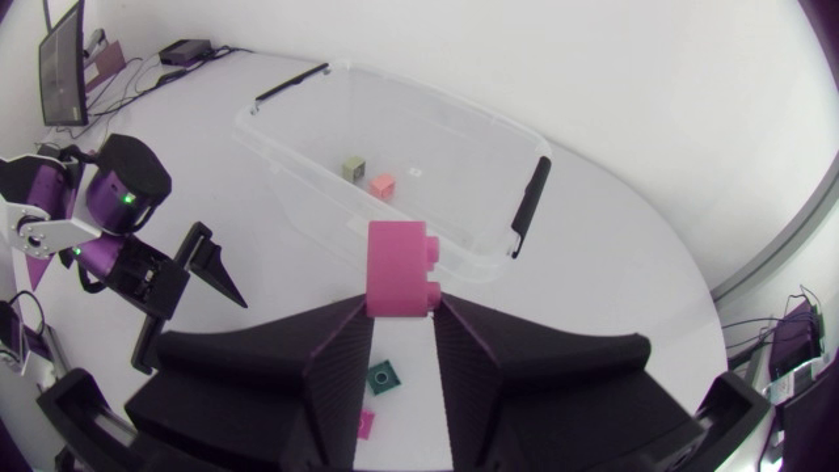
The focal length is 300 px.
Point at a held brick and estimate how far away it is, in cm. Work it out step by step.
Pixel: (400, 268)
Edges: (403, 220), (403, 316)
Size in pixels = 316 - 220 = 96 px
True size ~ 3.1 cm
Depth = focal length * true size / size in pixels = 300 * 3.1 / 96 = 9.7 cm
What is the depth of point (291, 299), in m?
0.327
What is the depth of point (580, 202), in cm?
49.1
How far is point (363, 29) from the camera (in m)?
0.584
